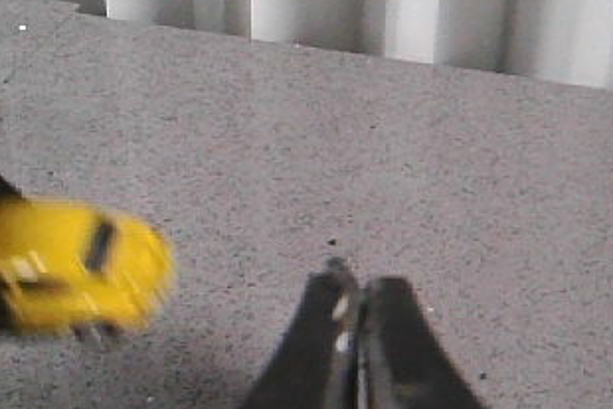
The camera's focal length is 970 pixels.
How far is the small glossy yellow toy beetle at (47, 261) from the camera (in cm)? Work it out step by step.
Actual span ≈ 4.7 cm
Edge pixels: (43, 330), (51, 200)
Span in pixels = sqrt((51 - 43)^2 + (330 - 200)^2) = 130 px
Depth = focal length * actual span / span in pixels = 970 * 4.7 / 130 = 35.1 cm
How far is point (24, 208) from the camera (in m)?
0.362
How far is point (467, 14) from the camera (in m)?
0.709
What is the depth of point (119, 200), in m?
0.584
